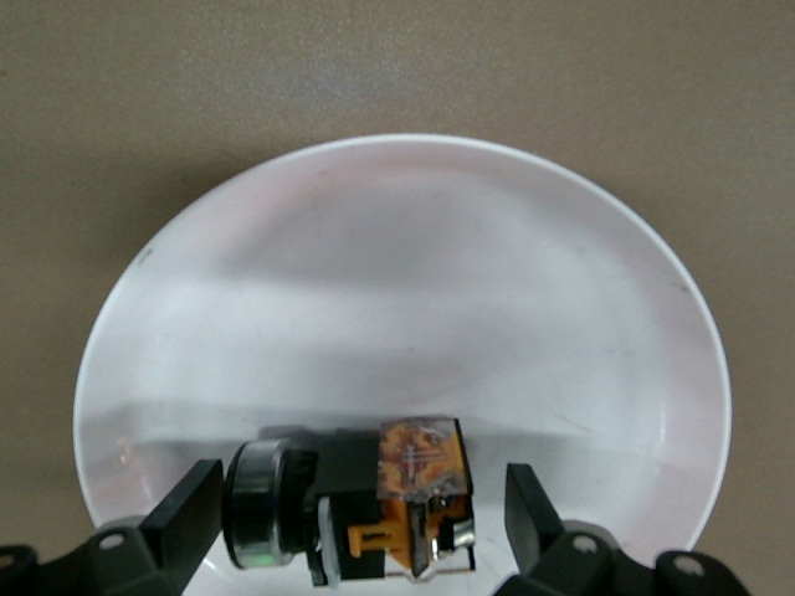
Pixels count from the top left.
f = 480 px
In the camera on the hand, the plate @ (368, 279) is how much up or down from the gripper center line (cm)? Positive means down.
-6.8
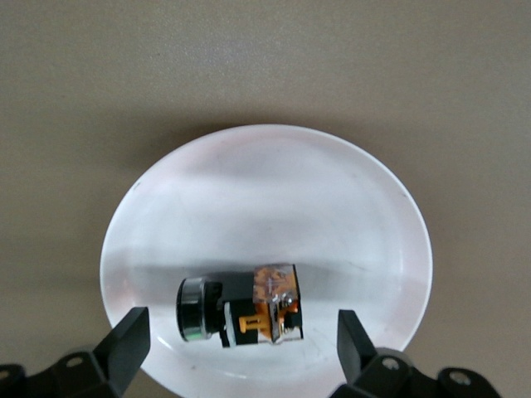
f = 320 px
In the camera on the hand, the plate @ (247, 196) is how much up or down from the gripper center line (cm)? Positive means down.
-5.9
